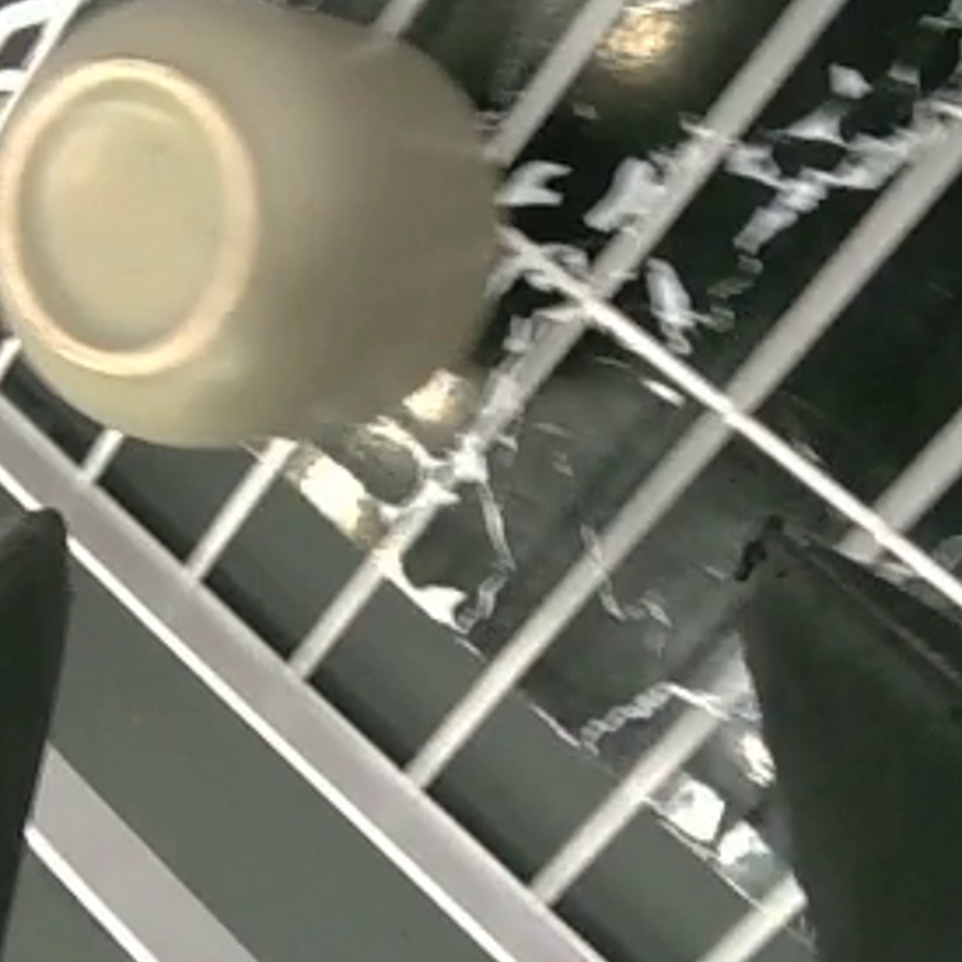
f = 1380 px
**If this photo were printed on thin paper, held up to a light and viewed from the back, on which side would the beige mug seen at (232, 225) be: left or right?
(A) right
(B) left**
A

**If one sentence says the beige mug seen at (232, 225) is not left of centre and another says the beige mug seen at (232, 225) is not right of centre, which sentence is correct, the first or the second?
(A) the first
(B) the second**
B

